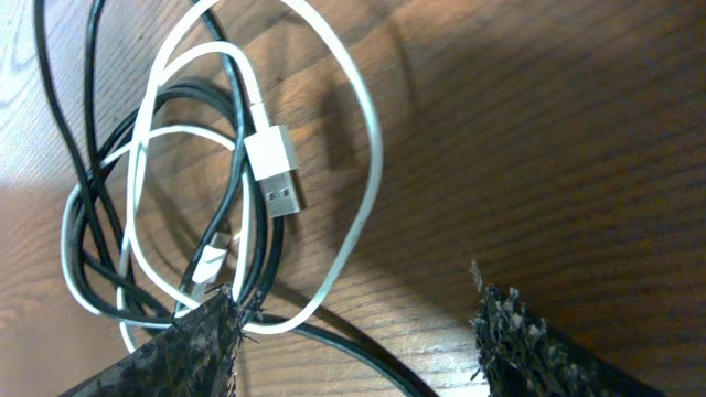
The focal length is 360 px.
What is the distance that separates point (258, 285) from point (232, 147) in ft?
0.203

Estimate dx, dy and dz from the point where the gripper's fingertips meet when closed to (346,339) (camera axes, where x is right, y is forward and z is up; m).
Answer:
(-0.001, 0.031, -0.016)

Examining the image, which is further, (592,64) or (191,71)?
(191,71)

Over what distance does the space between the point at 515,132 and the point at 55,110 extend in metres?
0.346

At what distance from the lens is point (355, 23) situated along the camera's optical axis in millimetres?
122

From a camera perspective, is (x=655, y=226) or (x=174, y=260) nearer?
(x=655, y=226)

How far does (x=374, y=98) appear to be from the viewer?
0.118m

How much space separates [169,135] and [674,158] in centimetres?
20.5

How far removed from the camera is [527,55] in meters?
0.091

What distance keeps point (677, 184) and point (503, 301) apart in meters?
0.045

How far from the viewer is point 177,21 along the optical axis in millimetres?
187

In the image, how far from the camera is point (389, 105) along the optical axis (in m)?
0.115

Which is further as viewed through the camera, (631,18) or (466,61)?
(466,61)

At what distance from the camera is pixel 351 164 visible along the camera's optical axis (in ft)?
0.406

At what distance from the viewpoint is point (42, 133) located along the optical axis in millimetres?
318

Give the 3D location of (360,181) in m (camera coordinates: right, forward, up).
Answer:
(0.004, 0.122, 0.005)

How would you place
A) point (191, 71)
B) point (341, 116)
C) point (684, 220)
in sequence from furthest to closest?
point (191, 71) > point (341, 116) > point (684, 220)

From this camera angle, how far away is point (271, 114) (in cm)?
14.6

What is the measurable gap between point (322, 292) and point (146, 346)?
64 millimetres

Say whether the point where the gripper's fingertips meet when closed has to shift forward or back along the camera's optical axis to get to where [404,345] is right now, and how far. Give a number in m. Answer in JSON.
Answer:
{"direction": "forward", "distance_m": 0.018}

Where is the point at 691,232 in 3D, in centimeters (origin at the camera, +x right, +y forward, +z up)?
(7.1, 7.4, -0.7)

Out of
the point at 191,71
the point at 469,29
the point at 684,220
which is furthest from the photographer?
the point at 191,71

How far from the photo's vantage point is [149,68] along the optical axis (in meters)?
0.205

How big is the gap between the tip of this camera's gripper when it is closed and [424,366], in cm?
3.2

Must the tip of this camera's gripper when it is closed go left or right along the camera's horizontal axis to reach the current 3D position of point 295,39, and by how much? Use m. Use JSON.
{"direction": "left", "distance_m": 0.021}

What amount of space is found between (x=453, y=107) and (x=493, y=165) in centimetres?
2.0

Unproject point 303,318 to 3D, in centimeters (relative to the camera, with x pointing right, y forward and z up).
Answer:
(-1.6, 12.8, -4.4)
